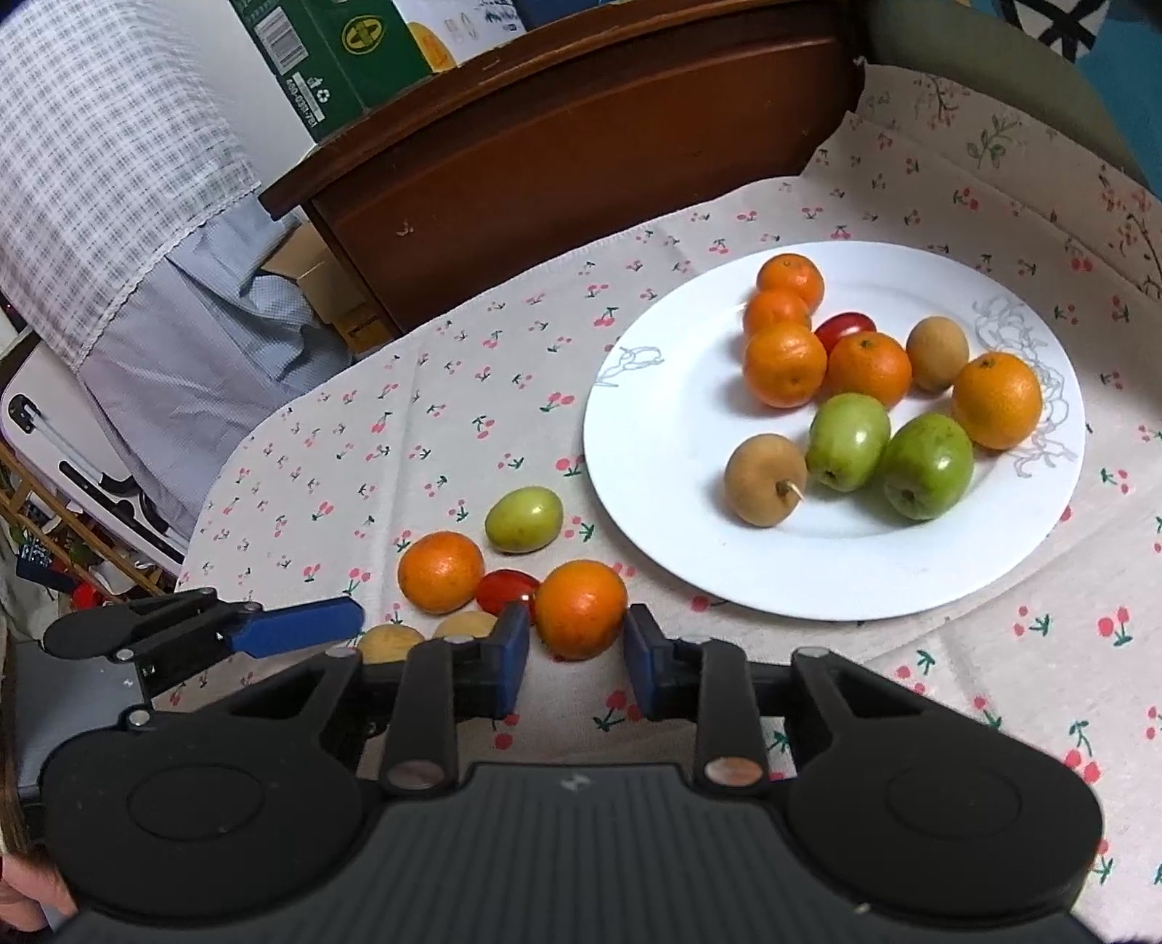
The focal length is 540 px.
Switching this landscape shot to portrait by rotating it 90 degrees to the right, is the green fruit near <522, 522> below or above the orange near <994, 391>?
above
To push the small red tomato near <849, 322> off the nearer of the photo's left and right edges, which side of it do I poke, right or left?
left
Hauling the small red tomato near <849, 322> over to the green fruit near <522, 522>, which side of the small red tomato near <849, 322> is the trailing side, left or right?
right
